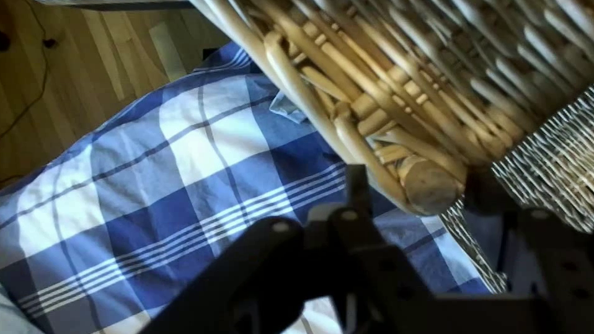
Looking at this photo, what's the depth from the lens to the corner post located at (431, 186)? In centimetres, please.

16.4

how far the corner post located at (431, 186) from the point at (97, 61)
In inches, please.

64.9

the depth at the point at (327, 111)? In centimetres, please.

17.4

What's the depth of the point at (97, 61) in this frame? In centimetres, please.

159.7

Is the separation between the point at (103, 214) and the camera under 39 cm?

no

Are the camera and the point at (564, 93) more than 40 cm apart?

no

